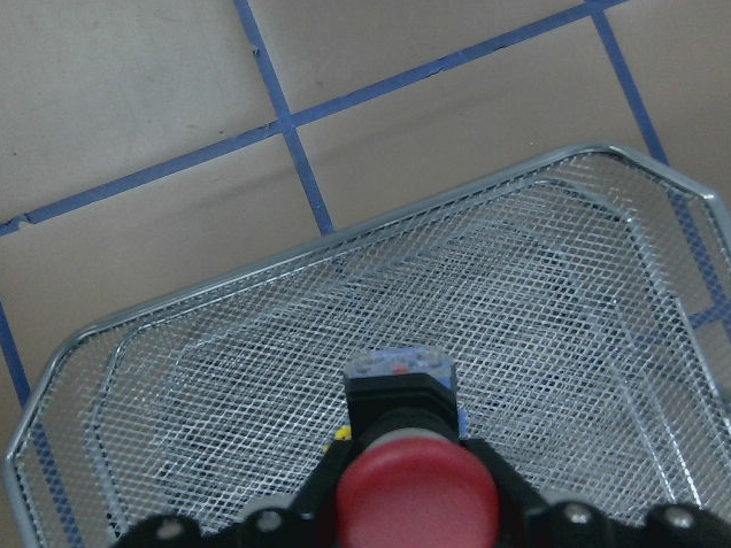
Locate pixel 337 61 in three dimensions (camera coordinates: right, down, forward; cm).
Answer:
(-2.0, -15.3, 38.5)

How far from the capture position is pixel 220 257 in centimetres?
37.7

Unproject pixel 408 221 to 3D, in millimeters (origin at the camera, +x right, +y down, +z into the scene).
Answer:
(21, -26, 263)

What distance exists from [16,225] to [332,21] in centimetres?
27.0

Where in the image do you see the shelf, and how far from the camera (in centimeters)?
(343, 236), 25.5 centimeters

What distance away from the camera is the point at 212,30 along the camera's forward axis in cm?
38.9

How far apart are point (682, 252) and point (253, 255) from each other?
0.987 feet

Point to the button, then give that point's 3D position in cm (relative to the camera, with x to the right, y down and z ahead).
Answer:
[416, 489], at (1.2, 4.9, 12.0)

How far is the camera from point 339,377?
0.36 m

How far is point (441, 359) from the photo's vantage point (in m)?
0.18

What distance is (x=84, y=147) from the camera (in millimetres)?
384

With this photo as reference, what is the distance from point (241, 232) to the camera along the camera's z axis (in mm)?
378

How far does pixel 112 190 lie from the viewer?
1.253 feet

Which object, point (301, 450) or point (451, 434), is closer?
point (451, 434)

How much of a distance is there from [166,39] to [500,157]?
256 millimetres

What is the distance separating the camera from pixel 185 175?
382 millimetres

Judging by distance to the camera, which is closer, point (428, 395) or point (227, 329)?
point (428, 395)

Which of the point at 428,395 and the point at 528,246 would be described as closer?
the point at 428,395

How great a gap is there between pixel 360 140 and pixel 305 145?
0.129 ft
